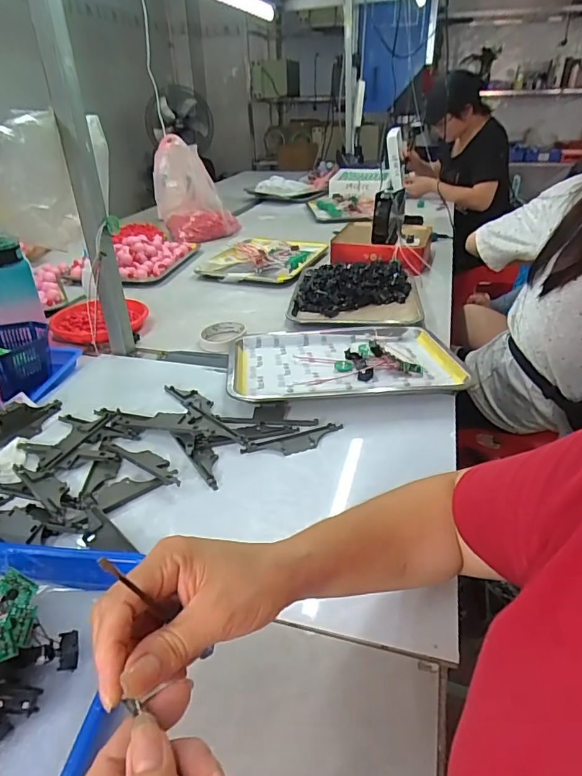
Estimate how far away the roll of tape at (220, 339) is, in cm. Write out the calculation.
Edges: (199, 335), (244, 334)
Physical span ≈ 8.1 cm
Apparent span = √((244 - 199)² + (335 - 334)²) = 45 px
Focal length ≈ 480 px
Distance from the camera = focal length × physical span / apparent span = 480 × 8.1 / 45 = 86.4 cm
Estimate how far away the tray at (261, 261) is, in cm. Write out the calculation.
Edges: (194, 271), (328, 246)
Physical span ≈ 35.5 cm
Apparent span = √((328 - 194)² + (271 - 246)²) = 136 px
Distance from the camera = focal length × physical span / apparent span = 480 × 35.5 / 136 = 125.3 cm
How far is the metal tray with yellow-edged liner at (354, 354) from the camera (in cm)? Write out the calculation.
Edges: (226, 378), (463, 366)
Physical span ≈ 37.3 cm
Apparent span = √((463 - 226)² + (378 - 366)²) = 237 px
Distance from the camera = focal length × physical span / apparent span = 480 × 37.3 / 237 = 75.5 cm
